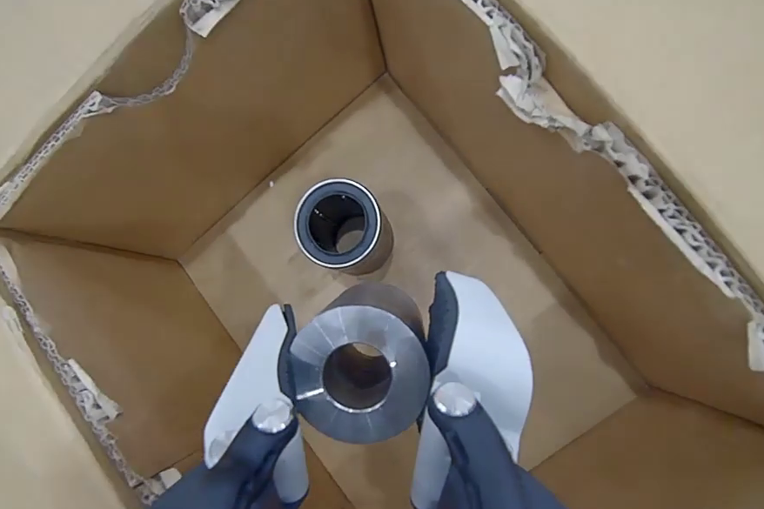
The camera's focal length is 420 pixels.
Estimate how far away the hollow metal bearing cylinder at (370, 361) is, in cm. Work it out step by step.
Real size ≈ 3.3 cm
Endpoints: (292, 373), (426, 354)
Size in pixels = √((426 − 292)² + (373 − 354)²) = 135 px
Distance = focal length × real size ÷ size in pixels = 420 × 3.3 ÷ 135 = 10.3 cm
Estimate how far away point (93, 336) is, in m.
0.204
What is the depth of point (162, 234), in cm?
29.1
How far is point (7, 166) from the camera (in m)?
0.181
